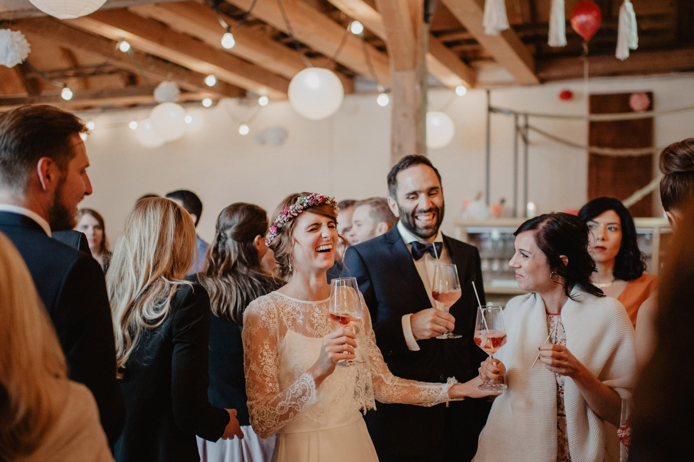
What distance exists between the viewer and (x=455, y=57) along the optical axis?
702 centimetres

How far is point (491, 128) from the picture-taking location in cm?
752

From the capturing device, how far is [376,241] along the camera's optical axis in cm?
246

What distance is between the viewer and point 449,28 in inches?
254

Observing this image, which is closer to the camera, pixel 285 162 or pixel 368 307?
pixel 368 307

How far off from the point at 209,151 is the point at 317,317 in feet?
24.2

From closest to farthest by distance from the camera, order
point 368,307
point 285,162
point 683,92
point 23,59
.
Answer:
point 368,307 → point 23,59 → point 683,92 → point 285,162

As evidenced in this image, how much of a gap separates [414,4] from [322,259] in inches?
128

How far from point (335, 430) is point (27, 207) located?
3.54 feet

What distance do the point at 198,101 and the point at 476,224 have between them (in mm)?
5052

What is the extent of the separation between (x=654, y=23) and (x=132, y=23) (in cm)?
527

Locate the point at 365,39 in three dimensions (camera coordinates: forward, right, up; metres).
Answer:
(6.71, 0.21, 2.14)

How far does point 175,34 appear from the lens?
249 inches

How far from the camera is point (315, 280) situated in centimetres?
197

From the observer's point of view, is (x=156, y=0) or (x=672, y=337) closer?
(x=672, y=337)

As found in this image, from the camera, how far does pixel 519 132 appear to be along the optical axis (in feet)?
24.2

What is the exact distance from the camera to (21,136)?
4.31 ft

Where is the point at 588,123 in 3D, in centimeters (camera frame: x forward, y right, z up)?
(713, 288, 128)

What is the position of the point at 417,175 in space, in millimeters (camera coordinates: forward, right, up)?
(2416, 286, 225)

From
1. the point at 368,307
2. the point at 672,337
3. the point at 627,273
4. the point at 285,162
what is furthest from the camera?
the point at 285,162

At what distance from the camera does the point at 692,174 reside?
1.71 meters

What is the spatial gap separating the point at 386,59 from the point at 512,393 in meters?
5.68

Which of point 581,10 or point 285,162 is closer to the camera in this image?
point 581,10
